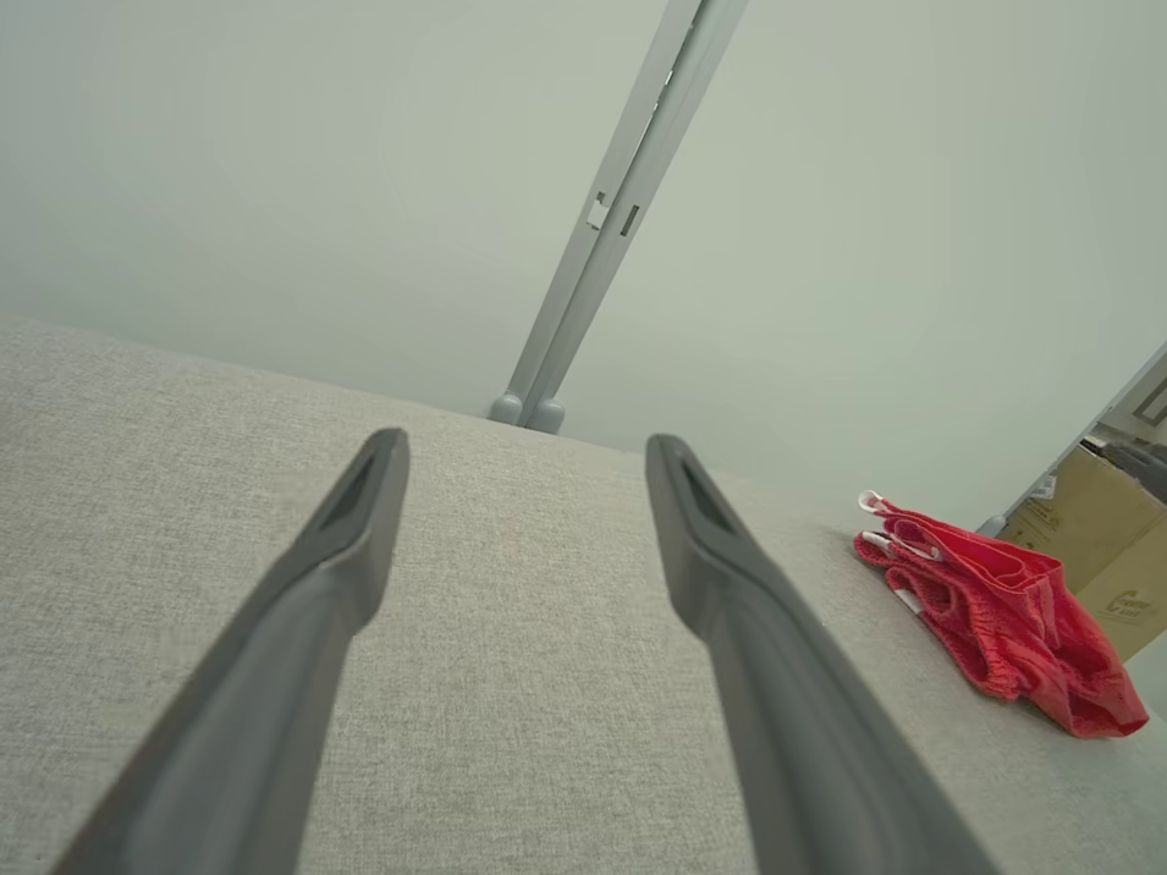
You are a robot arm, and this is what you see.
Which object lies further away from the lens, the cardboard box @ x=1141, y=563 or the red cloth @ x=1028, y=645? Tell me briefly.
The cardboard box sits farther back.
Hey, how wide's the red cloth @ x=1028, y=645? A rough figure will do. Tell me briefly.
roughly 8 centimeters
How long does the red cloth @ x=1028, y=645 measure from end to end? A rough figure will do. Tell me briefly.
It's about 18 centimeters long.
